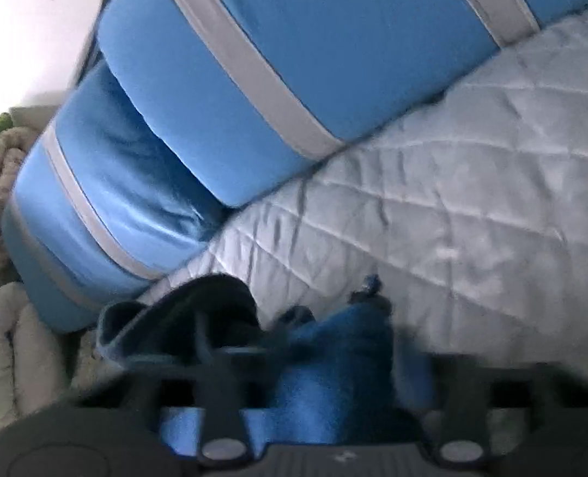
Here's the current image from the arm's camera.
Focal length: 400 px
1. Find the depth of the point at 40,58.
80.6 cm
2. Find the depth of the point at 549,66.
20.9 cm
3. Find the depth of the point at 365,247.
29.6 cm
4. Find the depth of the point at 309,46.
32.7 cm
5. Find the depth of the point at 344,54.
32.1 cm
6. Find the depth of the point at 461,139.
25.0 cm
